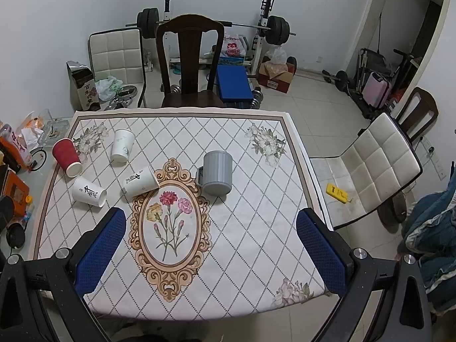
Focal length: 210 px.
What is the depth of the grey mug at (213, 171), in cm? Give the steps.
Physical size ≈ 11.8 cm
Edges: (213, 195), (214, 150)
Size in the image = √((214 − 213)² + (195 − 150)²) = 45 px
Distance from the camera = focal length × physical size / size in the image = 210 × 11.8 / 45 = 55.1 cm
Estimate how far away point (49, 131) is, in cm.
62.3
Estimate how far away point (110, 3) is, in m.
1.25
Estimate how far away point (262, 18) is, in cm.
168.8
